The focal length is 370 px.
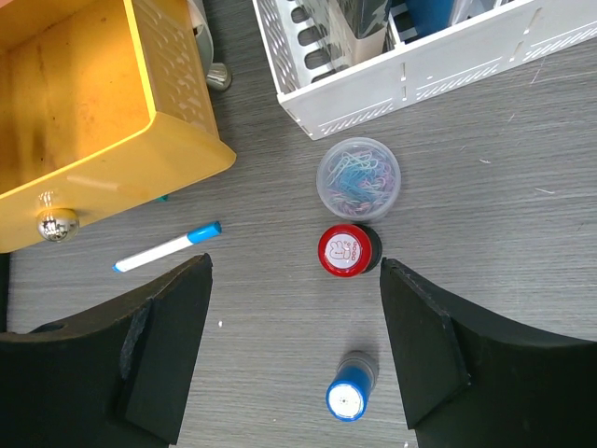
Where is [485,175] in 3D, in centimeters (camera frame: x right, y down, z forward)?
(14.5, -3.8, 28.4)

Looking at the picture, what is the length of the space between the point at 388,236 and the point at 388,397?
0.130m

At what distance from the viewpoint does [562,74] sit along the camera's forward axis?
27.3 cm

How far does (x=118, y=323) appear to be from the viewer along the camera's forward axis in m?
0.080

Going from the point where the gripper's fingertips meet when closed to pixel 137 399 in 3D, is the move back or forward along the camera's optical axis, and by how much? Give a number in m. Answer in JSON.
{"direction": "back", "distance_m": 0.064}

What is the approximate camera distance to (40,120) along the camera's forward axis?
11.28 inches

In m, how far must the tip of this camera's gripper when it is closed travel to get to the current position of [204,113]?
0.128

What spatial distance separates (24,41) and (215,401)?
0.348 meters

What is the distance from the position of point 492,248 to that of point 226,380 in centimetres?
25.5

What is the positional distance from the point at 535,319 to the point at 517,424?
0.251m

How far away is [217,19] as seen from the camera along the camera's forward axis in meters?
0.360

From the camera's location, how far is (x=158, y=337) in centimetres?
9.7

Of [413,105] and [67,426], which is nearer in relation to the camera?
[67,426]

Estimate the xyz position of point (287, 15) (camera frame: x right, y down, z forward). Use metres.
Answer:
(-0.011, -0.193, 0.337)

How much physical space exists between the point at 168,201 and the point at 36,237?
0.123 metres

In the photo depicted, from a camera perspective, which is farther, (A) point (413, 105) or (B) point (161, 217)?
(B) point (161, 217)

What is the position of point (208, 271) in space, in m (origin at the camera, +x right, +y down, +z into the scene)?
(-0.038, 0.020, 0.150)

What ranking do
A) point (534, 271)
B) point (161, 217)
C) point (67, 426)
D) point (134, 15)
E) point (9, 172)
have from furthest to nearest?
point (161, 217), point (9, 172), point (534, 271), point (134, 15), point (67, 426)

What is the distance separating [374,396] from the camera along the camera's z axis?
29.6 cm

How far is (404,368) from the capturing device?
4.59 inches

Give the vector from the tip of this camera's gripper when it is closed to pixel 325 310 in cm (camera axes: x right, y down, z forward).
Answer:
(2.4, 5.6, 16.3)

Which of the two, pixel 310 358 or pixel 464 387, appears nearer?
pixel 464 387

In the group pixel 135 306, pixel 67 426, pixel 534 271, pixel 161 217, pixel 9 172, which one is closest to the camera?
pixel 67 426

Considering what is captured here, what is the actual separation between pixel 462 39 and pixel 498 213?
13.1cm

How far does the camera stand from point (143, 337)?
0.088 m

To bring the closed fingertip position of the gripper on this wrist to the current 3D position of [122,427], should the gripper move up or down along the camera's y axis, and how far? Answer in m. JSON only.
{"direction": "down", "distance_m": 0.027}

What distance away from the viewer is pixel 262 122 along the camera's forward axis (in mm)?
340
